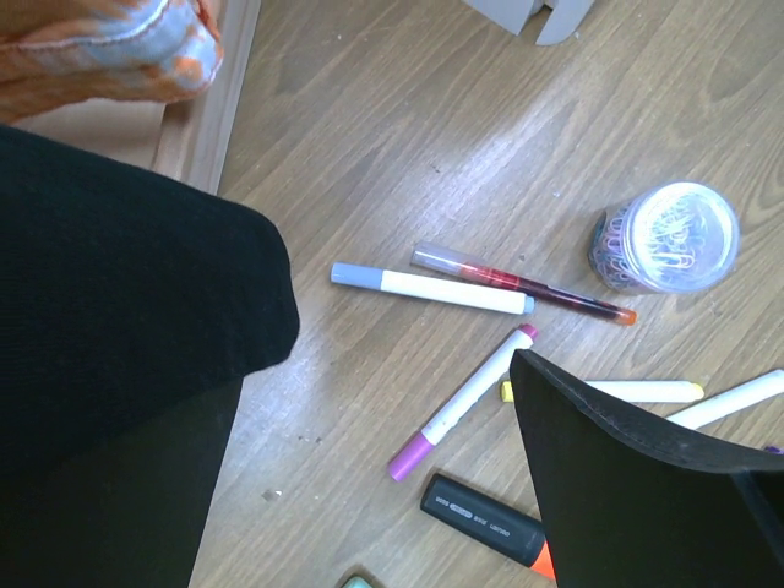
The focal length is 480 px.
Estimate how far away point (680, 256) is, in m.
0.247
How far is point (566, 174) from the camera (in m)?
0.302
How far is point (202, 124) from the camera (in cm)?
25.6
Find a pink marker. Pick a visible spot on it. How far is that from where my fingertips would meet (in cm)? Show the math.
Where the fingertips would meet: pixel (374, 360), depth ~ 14.9 cm
Pink marker: pixel (494, 368), depth ~ 28.7 cm
Forward = object depth - fingertip depth = 28.7 - 14.9 = 13.8 cm
Right of the fingertips ~ 6.6 cm
Down from the fingertips ~ 2.2 cm
Total distance = sqrt(forward**2 + right**2 + down**2) = sqrt(13.8**2 + 6.6**2 + 2.2**2) = 15.5 cm
